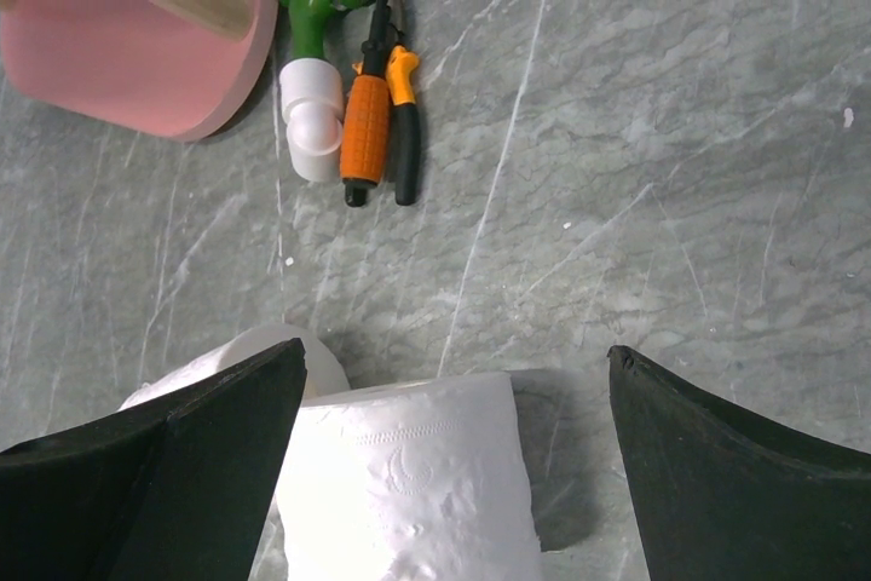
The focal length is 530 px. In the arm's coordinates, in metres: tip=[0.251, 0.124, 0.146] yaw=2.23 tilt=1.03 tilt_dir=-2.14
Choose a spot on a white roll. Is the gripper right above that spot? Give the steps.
White roll: at (404, 493)
Where the gripper would land: (594, 340)
Offset right in the picture ≈ -0.044 m
Offset up in the picture ≈ -0.056 m
Picture right, in the arm's axes = (cos(yaw), sin(yaw)) = (cos(2.23), sin(2.23)) = (-0.612, 0.790)
Picture up, in the arm's axes = (-sin(yaw), cos(yaw)) = (-0.790, -0.612)
Move = offset right × picture right + offset up × picture up = -0.044 × (-0.612, 0.790) + (-0.056) × (-0.790, -0.612) = (0.071, 0.000) m
Target = tip + move = (0.251, 0.124) + (0.071, 0.000) = (0.322, 0.124) m
Distance to move = √(0.071² + 0.000²) = 0.071 m
Lined up (within 0.02 m)? 0.071 ≥ 0.02, so no
